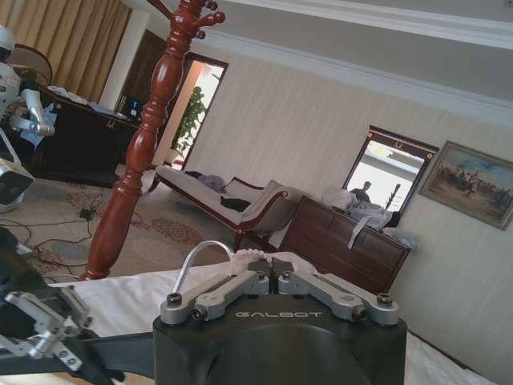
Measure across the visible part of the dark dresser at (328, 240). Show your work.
Real size ≈ 113.4 cm
Opposite edges: (292, 222), (396, 274)
Size in pixels = √((396 − 292)² + (274 − 222)²) = 116 px
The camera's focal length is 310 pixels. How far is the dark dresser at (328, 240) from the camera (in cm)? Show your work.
Distance = focal length × real size / size in pixels = 310 × 113.4 / 116 = 303.1 cm
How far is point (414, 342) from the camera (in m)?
1.44
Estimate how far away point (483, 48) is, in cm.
235.2
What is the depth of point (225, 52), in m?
4.79
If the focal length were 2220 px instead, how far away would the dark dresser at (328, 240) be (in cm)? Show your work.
Distance = focal length × real size / size in pixels = 2220 × 113.4 / 116 = 2170.2 cm
